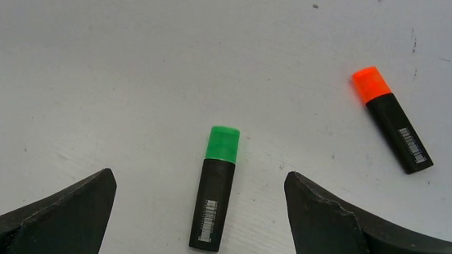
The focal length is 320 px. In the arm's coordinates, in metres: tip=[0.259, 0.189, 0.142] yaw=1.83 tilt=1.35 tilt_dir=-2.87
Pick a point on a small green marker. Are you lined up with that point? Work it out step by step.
Small green marker: at (216, 179)
Going straight down, the gripper lands at: (210, 230)
Offset right in the picture ≈ 0.004 m
Offset up in the picture ≈ 0.040 m
Picture right, in the arm's axes = (cos(yaw), sin(yaw)) = (cos(1.83), sin(1.83)) = (-0.256, 0.967)
Picture up, in the arm's axes = (-sin(yaw), cos(yaw)) = (-0.967, -0.256)
Move = offset right × picture right + offset up × picture up = 0.004 × (-0.256, 0.967) + 0.040 × (-0.967, -0.256) = (-0.040, -0.006) m
New position = tip + move = (0.259, 0.189) + (-0.040, -0.006) = (0.219, 0.183) m
Distance to move = √((-0.040)² + (-0.006)²) = 0.040 m
Lined up (within 0.02 m)? 0.040 ≥ 0.02, so no
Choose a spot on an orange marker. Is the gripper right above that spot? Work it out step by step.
Orange marker: at (384, 106)
Going straight down, the gripper lands at: (210, 230)
Offset right in the picture ≈ 0.156 m
Offset up in the picture ≈ 0.108 m
Picture right, in the arm's axes = (cos(yaw), sin(yaw)) = (cos(1.83), sin(1.83)) = (-0.256, 0.967)
Picture up, in the arm's axes = (-sin(yaw), cos(yaw)) = (-0.967, -0.256)
Move = offset right × picture right + offset up × picture up = 0.156 × (-0.256, 0.967) + 0.108 × (-0.967, -0.256) = (-0.144, 0.123) m
New position = tip + move = (0.259, 0.189) + (-0.144, 0.123) = (0.115, 0.312) m
Distance to move = √((-0.144)² + 0.123²) = 0.189 m
Lined up (within 0.02 m)? 0.189 ≥ 0.02, so no
